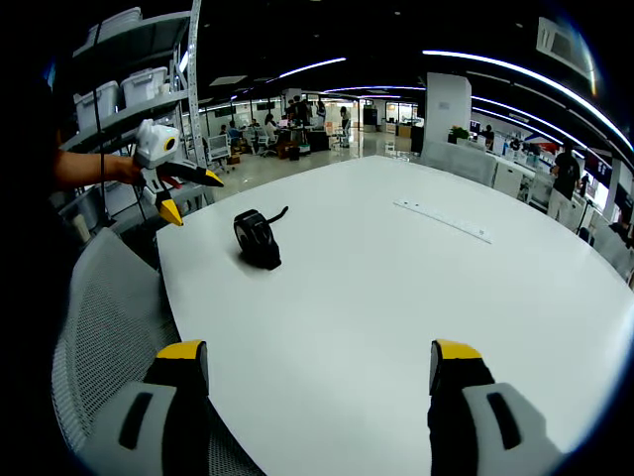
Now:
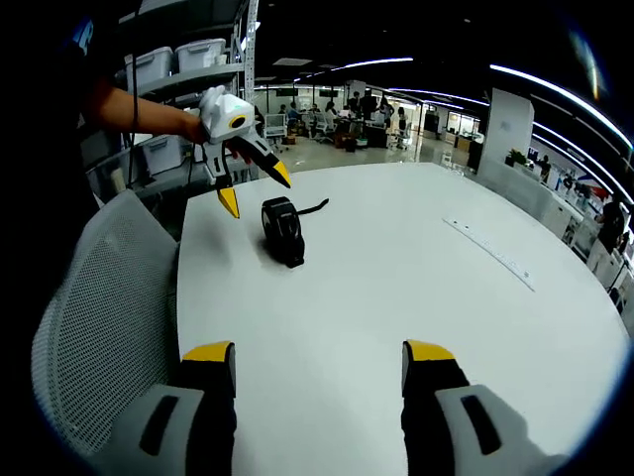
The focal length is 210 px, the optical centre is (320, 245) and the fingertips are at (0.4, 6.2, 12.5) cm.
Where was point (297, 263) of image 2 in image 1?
[276, 265]
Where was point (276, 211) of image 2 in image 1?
[249, 222]
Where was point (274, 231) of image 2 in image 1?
[251, 240]
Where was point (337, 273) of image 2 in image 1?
[312, 266]
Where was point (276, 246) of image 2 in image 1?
[254, 254]
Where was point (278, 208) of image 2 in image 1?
[250, 220]
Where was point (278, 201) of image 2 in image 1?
[249, 214]
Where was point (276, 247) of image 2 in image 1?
[254, 254]
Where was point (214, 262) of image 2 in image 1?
[200, 280]
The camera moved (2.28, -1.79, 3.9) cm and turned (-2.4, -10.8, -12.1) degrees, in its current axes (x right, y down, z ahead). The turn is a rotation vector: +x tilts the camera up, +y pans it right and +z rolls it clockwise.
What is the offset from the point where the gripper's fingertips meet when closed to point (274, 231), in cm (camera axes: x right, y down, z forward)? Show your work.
In image 1: (251, 240)
Lens distortion: too large to triangulate
Depth by eye ≈ 29.9 cm
Right of the camera = (x − centre x) × depth / focal length = (274 − 320) × 29.9 / 210 = -6.5 cm
Down from the camera = (y − centre y) × depth / focal length = (231 − 245) × 29.9 / 210 = -2.0 cm
From the fingertips = (right, down, depth) − fingertips = (-6.5, -2.0, 29.9) − (0.4, 6.2, 12.5) = (-6.9, -8.2, 17.4) cm
Between the fingers? no
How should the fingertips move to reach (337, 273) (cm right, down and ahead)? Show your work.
In image 1: (312, 266)
Lens distortion: small
Without the rotation = (312, 266) rotated by (2.4, 10.8, 12.1) degrees = (348, 259)
Parallax in y = 259 − 273 = -14 px
Pixels from centre = 259 − 245 = 14 px
Depth = (focal length × move down − pixels from centre × move ahead) / parallax = (210 × (-1.79) − 14 × 3.9) / (-14) = (-375.9 − 54.6) / (-14) = -430.5 / (-14) = 30.8 cm
Right of the camera = (x − centre x) × depth / focal length = (337 − 320) × 30.8 / 210 = 2.5 cm
Down from the camera = (y − centre y) × depth / focal length = (273 − 245) × 30.8 / 210 = 4.1 cm
From the fingertips = (right, down, depth) − fingertips = (2.5, 4.1, 30.8) − (0.4, 6.2, 12.5) = (2.1, -2.1, 18.3) cm
Between the fingers? no
